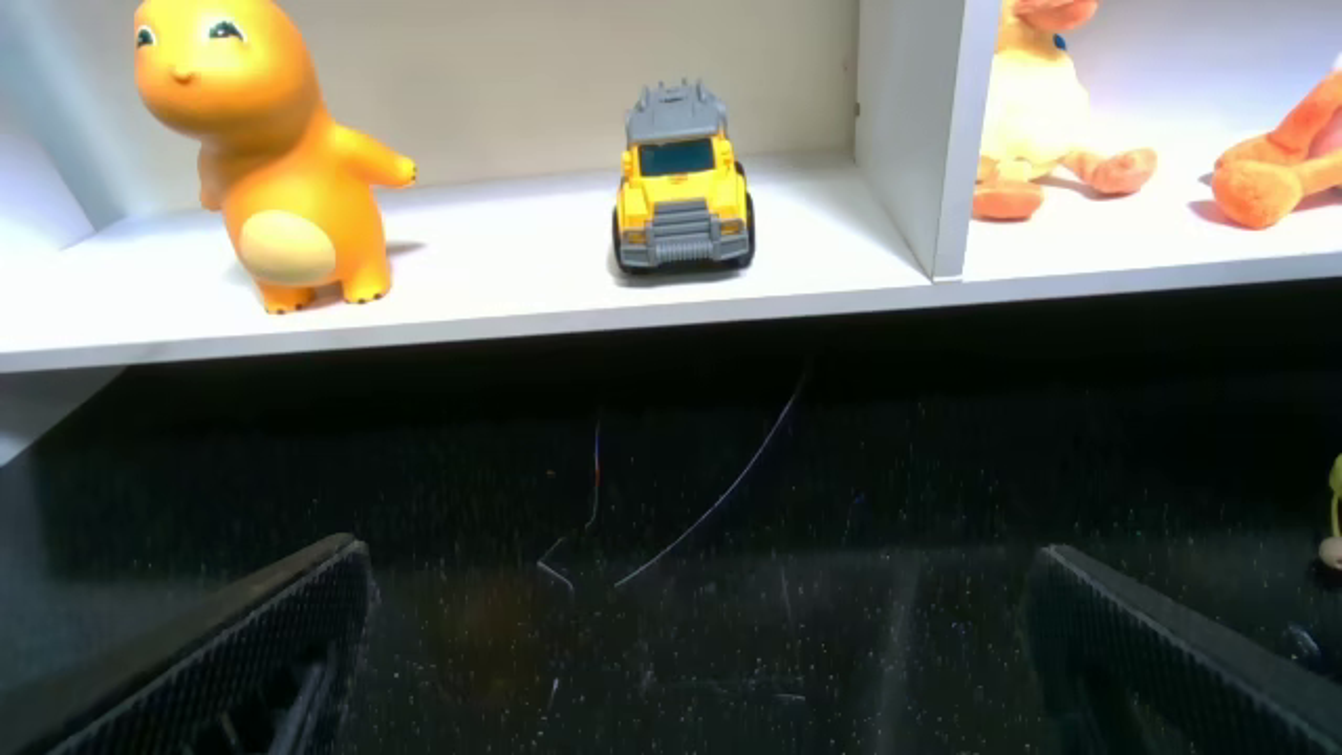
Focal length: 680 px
From this photo, how wide is the yellow truck?
A) 7.7 inches
B) 4.1 inches
C) 14.7 inches
D) 2.2 inches
D
How long would the yellow truck be if I held it up to a ruler?
A) 2.3 inches
B) 3.6 inches
B
So how far away from us is the yellow truck in this picture?
A) 6.3 inches
B) 11.6 inches
C) 3.4 inches
D) 21.3 inches
B
